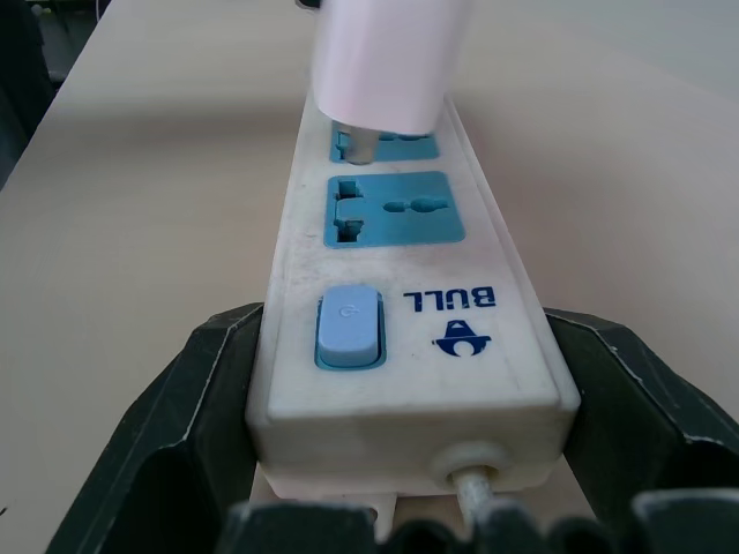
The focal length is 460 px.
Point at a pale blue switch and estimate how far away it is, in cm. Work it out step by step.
Position in the image: (350, 306)
Edge pixels: (319, 326), (379, 326)
Apparent size = 379 - 319 = 60 px
Physical size ~ 1.0 cm
Distance = focal length * physical size / apparent size = 460 * 1.0 / 60 = 7.7 cm
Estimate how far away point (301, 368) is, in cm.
7.7
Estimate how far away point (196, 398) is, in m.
0.062
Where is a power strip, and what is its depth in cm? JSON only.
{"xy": [463, 386], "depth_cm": 7.4}
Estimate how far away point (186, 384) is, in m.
0.064
